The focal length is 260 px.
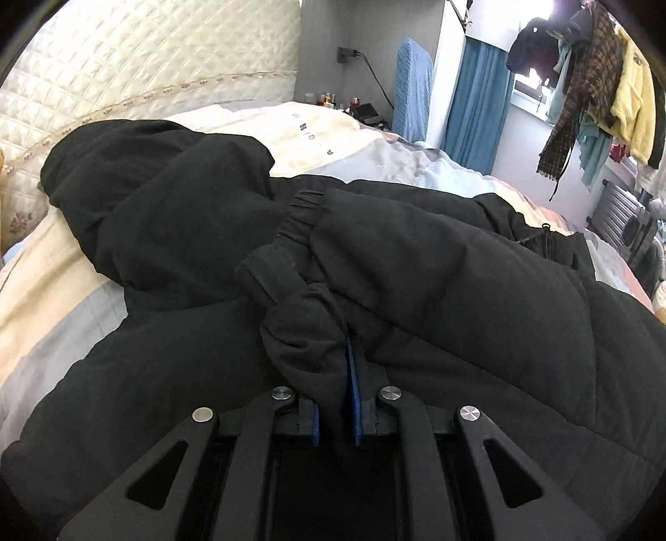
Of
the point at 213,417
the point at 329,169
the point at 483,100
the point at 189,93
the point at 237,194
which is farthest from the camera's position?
the point at 483,100

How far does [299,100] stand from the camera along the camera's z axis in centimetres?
82.9

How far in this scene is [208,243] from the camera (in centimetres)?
13.1

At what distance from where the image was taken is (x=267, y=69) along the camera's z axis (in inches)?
23.31

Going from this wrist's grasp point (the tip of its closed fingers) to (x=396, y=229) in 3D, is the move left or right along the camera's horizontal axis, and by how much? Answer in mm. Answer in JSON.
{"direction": "right", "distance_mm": 27}

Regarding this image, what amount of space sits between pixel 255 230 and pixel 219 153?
0.065m

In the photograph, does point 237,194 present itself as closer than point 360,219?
No

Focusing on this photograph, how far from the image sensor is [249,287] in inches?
3.67

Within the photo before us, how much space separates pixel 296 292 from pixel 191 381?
0.060 meters

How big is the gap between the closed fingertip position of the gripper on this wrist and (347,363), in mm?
37

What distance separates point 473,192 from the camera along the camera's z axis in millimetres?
391

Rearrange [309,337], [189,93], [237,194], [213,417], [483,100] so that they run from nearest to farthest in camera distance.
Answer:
1. [213,417]
2. [309,337]
3. [237,194]
4. [189,93]
5. [483,100]

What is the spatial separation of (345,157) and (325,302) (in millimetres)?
383

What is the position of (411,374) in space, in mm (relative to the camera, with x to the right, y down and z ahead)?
(33, 40, 97)

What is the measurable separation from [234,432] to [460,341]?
92mm

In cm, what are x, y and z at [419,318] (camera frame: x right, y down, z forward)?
(3.7, 1.7, 10.2)

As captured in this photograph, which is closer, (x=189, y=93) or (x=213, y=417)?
(x=213, y=417)

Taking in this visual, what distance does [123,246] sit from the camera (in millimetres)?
114

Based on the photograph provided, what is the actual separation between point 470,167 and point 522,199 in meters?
1.336

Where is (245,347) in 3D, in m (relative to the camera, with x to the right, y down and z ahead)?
(-0.037, 0.030, 0.104)

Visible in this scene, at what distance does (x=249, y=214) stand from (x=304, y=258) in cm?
6.0

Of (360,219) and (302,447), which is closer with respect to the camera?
(302,447)

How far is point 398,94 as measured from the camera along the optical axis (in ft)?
2.044

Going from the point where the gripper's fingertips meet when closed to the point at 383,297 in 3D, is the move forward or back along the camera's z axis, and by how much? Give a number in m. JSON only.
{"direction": "back", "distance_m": 0.026}

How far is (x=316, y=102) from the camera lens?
3.016ft

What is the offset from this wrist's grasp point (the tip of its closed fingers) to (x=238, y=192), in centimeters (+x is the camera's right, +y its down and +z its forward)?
(-6.1, -9.2, 2.4)

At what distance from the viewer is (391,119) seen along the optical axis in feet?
3.122
